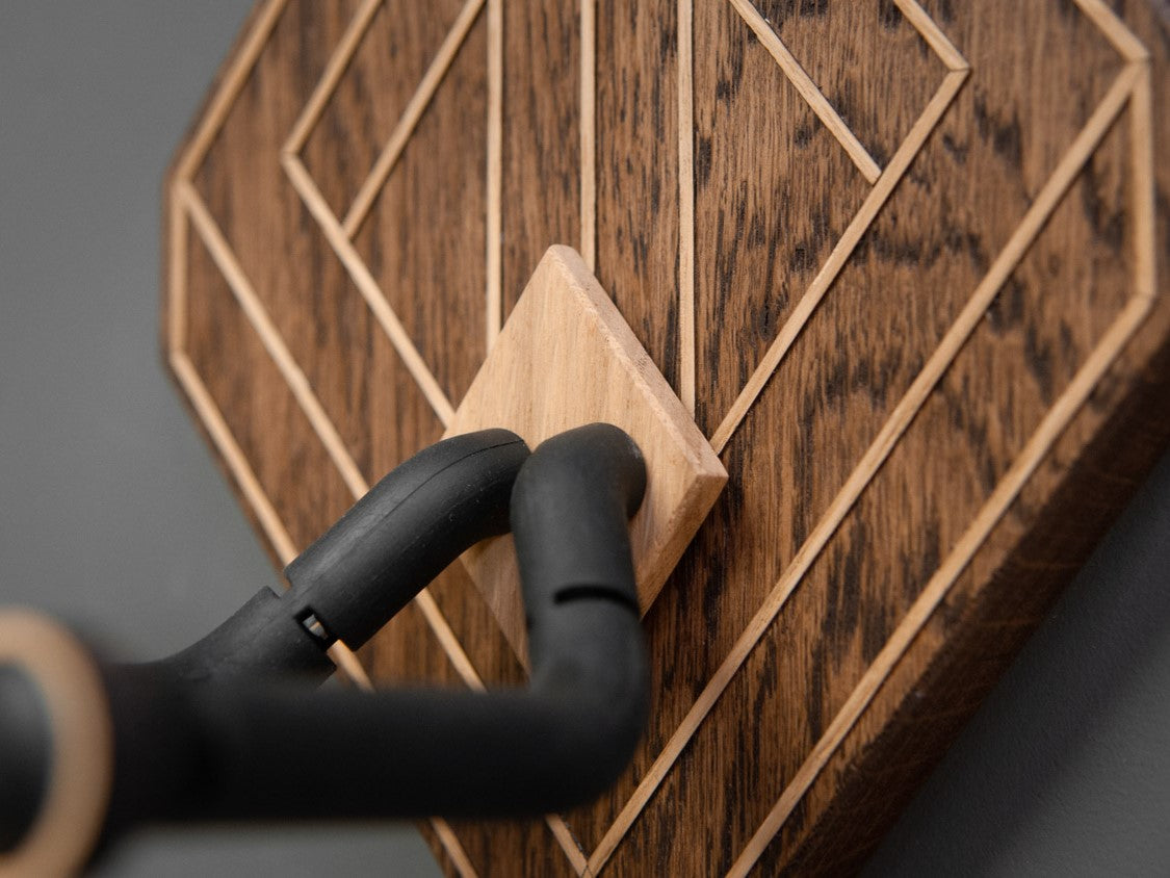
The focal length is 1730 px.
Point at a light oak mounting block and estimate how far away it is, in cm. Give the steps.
Pixel: (578, 390)
Edge pixels: (546, 253), (645, 611)
Apparent size = √((645 - 546)² + (611 - 253)²) = 371 px
Real size ≈ 5.4 cm
Depth = focal length · real size / apparent size = 1730 · 5.4 / 371 = 25.2 cm
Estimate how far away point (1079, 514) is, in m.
0.218
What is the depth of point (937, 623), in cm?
22.3
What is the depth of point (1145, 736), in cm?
22.9
